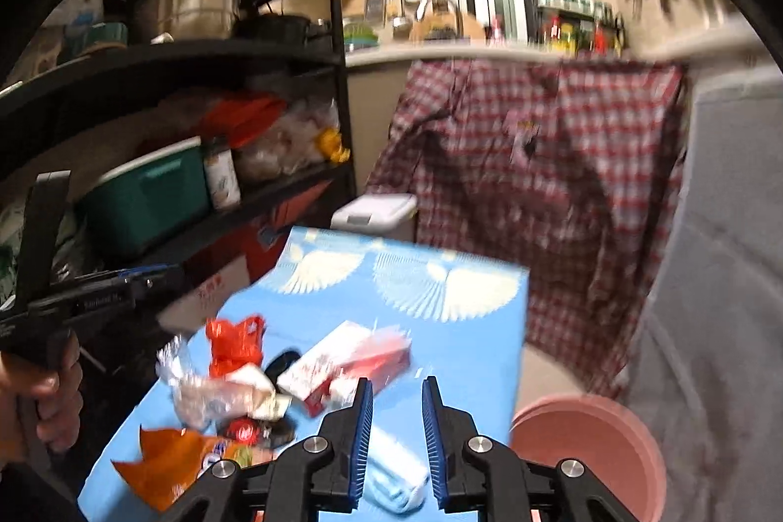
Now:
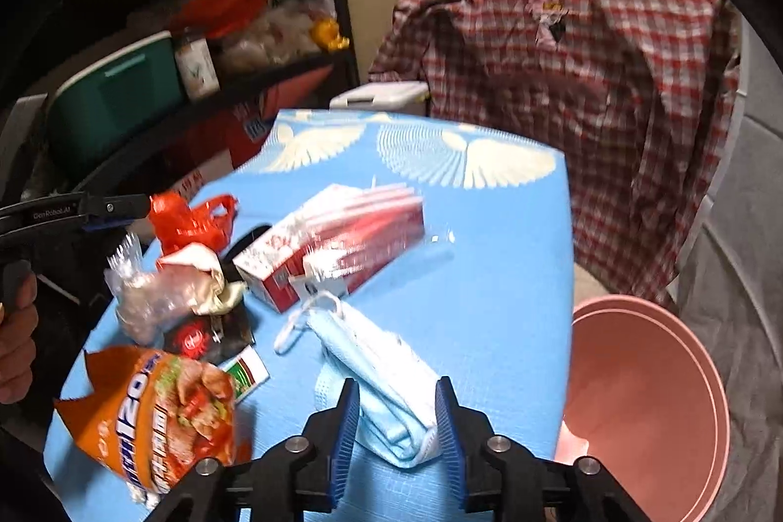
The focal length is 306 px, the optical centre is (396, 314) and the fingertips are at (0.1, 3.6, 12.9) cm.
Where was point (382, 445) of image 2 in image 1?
[384, 498]
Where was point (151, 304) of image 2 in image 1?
[207, 402]
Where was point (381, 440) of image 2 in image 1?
[384, 496]
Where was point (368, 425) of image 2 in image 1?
[375, 486]
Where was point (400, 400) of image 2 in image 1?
[396, 475]
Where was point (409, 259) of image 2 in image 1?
[401, 382]
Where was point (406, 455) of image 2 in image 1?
[401, 504]
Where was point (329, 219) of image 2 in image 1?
[345, 356]
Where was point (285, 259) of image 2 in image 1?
[317, 386]
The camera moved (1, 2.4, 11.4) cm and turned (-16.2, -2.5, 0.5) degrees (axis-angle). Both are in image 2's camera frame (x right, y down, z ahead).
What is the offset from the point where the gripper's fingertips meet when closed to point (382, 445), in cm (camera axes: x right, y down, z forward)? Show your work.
Match in image 1: (384, 498)
Lens distortion: too large to triangulate
Estimated depth ≈ 13.3 cm
Right of the camera ≈ -0.6 cm
Down from the camera ≈ 6.1 cm
From the fingertips = (right, down, depth) − fingertips = (-0.6, 6.1, 13.3) − (0.1, 3.6, 12.9) = (-0.7, 2.5, 0.4) cm
If I closed now, would that point be between the fingertips? no
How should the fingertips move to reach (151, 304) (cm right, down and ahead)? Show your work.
Match in image 1: (207, 402)
Lens distortion: too large to triangulate
Estimated depth ≈ 20.3 cm
Right of the camera ≈ -21.3 cm
Down from the camera ≈ -0.8 cm
From the fingertips = (right, down, depth) − fingertips = (-21.3, -0.8, 20.3) − (0.1, 3.6, 12.9) = (-21.4, -4.4, 7.4) cm
If I closed now, would that point be between the fingertips? no
